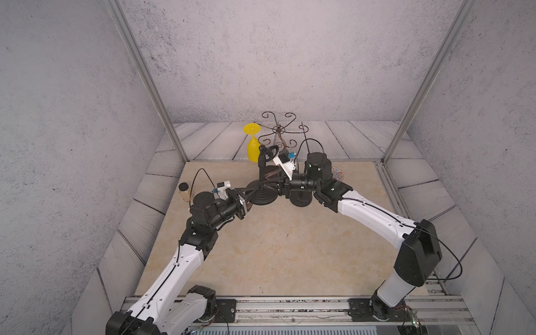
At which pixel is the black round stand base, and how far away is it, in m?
(302, 198), 1.064 m
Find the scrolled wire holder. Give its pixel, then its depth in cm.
(281, 130), 92.1 cm
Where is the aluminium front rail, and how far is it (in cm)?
(221, 312), 73.9 cm
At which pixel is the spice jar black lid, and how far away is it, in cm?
(183, 186), 99.2 cm
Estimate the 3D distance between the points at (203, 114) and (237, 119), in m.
0.165
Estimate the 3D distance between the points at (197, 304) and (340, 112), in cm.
98.2
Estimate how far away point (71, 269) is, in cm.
56.4
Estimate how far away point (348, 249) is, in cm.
89.7
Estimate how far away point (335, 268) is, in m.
0.845
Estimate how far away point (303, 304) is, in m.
0.765
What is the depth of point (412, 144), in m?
1.035
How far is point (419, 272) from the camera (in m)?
0.441
